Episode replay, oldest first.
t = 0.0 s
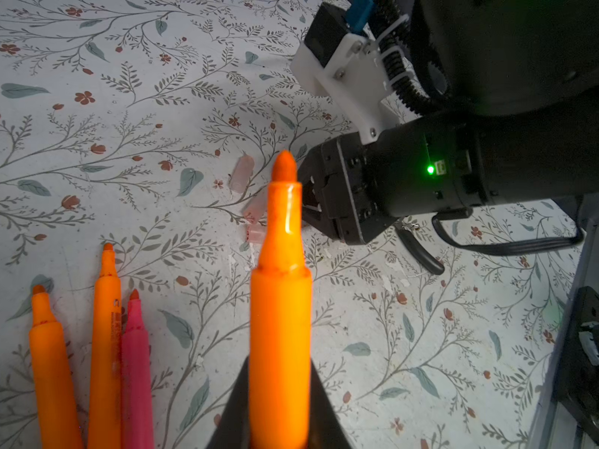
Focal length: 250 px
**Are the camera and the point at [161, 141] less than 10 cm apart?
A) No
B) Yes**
A)

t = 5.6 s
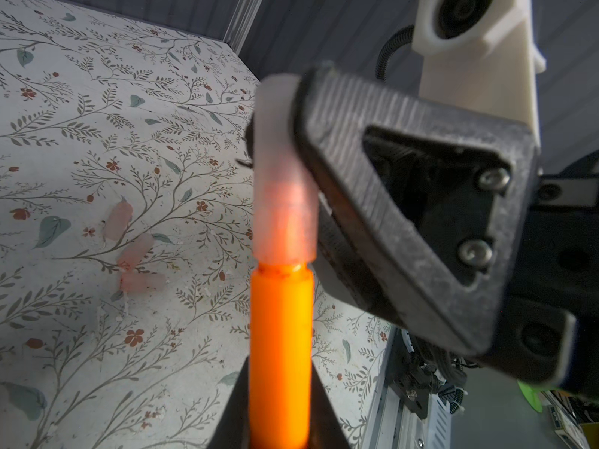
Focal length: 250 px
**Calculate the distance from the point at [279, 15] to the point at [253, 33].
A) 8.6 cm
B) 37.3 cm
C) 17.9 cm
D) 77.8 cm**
A)

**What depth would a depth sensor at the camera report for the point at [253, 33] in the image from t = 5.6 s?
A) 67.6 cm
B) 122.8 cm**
A)

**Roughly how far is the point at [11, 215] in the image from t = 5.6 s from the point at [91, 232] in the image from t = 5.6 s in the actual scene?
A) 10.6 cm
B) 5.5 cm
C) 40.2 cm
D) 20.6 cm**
B)

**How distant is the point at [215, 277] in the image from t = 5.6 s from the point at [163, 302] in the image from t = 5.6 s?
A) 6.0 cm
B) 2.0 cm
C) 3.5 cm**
A)

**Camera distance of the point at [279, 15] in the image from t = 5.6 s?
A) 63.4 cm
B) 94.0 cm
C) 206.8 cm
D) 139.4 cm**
A)

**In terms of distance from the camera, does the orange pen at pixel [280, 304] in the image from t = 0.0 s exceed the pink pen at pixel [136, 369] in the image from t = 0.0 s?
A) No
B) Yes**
A)

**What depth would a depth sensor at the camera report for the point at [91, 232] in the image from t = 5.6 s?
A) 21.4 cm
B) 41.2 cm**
A)

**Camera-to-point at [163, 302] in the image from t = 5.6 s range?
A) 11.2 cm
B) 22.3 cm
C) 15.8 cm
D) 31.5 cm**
B)

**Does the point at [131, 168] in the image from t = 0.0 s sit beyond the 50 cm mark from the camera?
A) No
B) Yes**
A)

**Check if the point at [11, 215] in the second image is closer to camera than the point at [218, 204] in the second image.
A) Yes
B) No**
A)

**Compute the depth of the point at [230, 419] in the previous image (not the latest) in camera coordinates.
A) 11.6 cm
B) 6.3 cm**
B)

